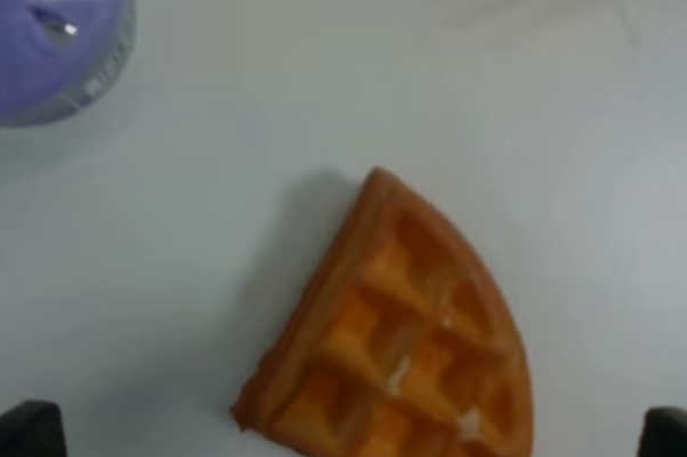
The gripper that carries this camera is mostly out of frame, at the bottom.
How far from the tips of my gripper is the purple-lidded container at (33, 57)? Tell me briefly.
10.0 cm, roughly.
